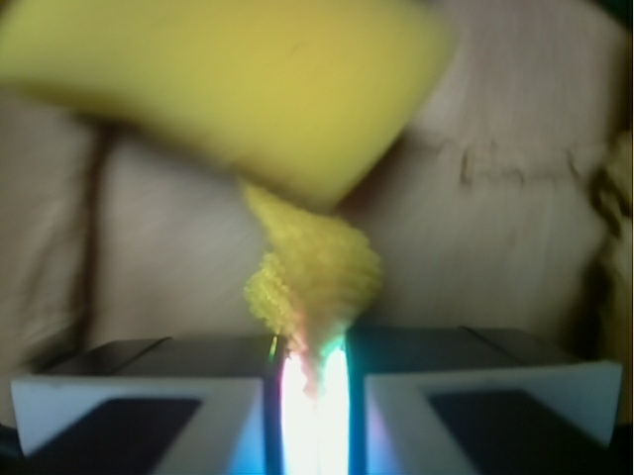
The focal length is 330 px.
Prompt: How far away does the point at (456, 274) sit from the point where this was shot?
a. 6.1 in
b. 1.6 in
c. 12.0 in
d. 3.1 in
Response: d. 3.1 in

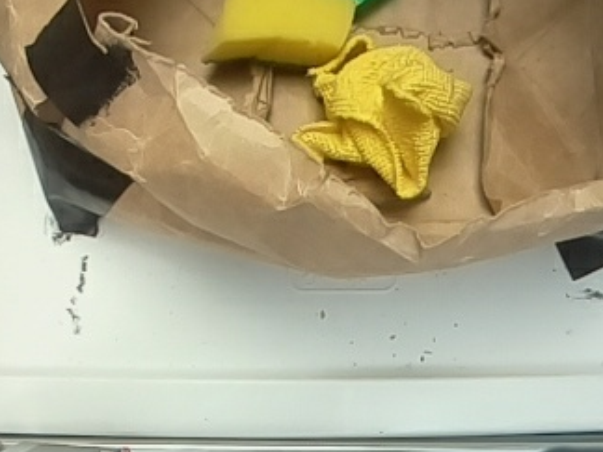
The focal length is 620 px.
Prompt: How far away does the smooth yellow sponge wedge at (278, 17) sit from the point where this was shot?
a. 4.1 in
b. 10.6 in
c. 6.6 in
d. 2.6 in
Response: b. 10.6 in

